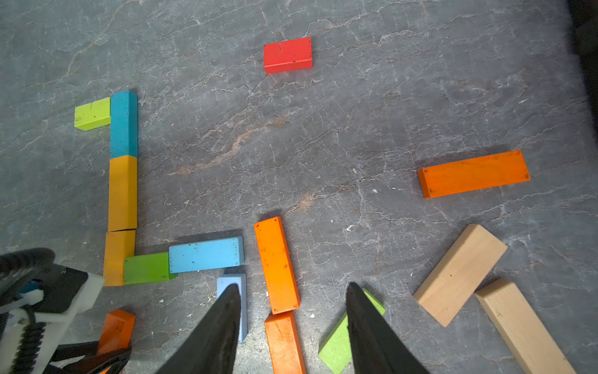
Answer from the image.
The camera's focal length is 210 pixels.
Looking at the image, how far left or right of the fingertips is the red block at (287, 54), in centimetres?
1.1 cm left.
What tool-frame translation puts the tip on the lime block at (92, 113)?
(a) 29.2 cm left; 3.5 cm up; 24.3 cm forward (b) 29.2 cm left; 3.5 cm down; 24.3 cm forward (c) 29.2 cm right; 3.5 cm up; 24.3 cm forward (d) 29.2 cm right; 3.5 cm down; 24.3 cm forward
(a)
Which is nearer to the fingertips of the gripper, the light blue block at (205, 254) or the teal block at (123, 124)?
(a) the teal block (b) the light blue block
(b)
To aim straight at the red block at (287, 54), how far up or down in the gripper's frame should the gripper travel?
(a) 10.3 cm down (b) 10.3 cm up
(b)
In the direction the gripper is pointing, how far off is the red block at (287, 54)?
(a) 12.5 cm (b) 23.4 cm
(b)
